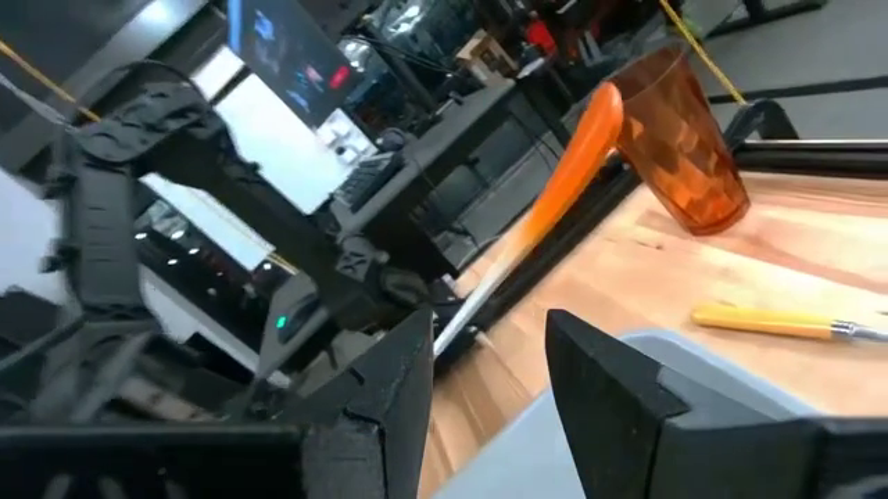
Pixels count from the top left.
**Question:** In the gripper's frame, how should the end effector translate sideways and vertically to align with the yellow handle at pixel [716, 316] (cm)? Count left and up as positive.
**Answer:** -18.8, -11.1

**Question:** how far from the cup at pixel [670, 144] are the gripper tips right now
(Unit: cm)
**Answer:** 33.4

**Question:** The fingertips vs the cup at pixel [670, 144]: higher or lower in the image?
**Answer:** lower

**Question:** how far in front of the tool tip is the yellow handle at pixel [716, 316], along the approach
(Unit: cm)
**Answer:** 20.4

